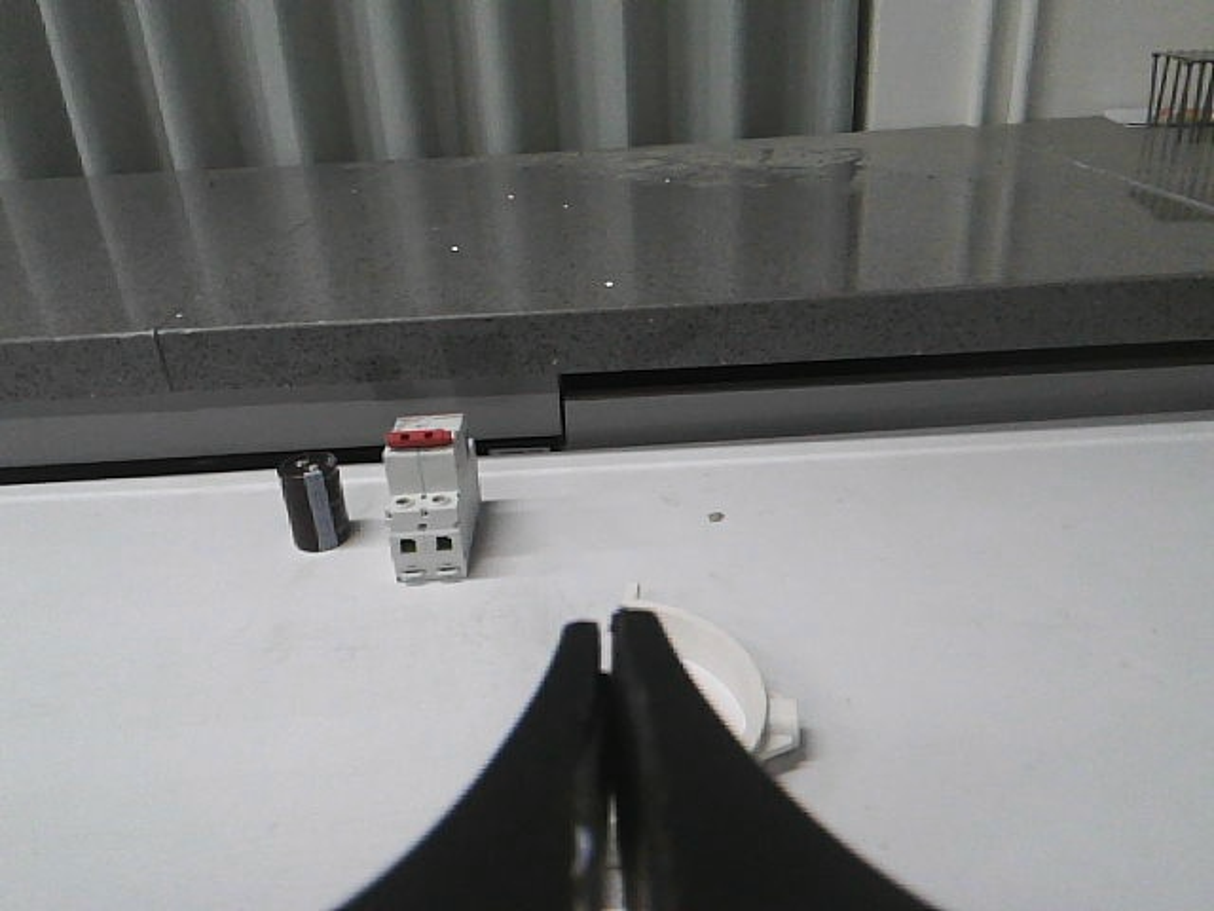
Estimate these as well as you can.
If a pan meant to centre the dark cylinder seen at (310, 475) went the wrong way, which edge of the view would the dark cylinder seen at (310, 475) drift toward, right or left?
left
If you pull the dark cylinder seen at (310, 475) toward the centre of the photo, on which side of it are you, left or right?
right
